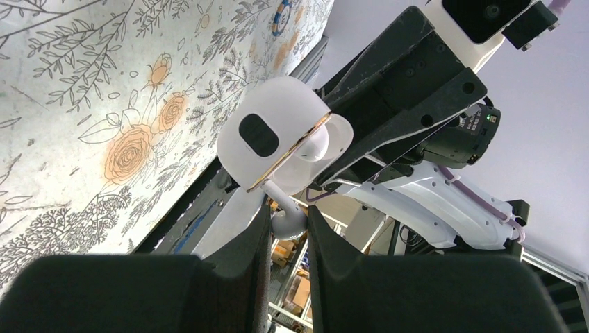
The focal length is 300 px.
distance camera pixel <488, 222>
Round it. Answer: Looks like 0.37 meters.
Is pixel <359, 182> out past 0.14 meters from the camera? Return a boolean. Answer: True
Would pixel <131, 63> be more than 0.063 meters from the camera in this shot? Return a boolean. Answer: True
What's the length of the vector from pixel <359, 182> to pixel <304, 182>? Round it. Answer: About 0.07 meters apart.
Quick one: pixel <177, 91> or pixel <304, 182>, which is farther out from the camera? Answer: Pixel <177, 91> is more distant.
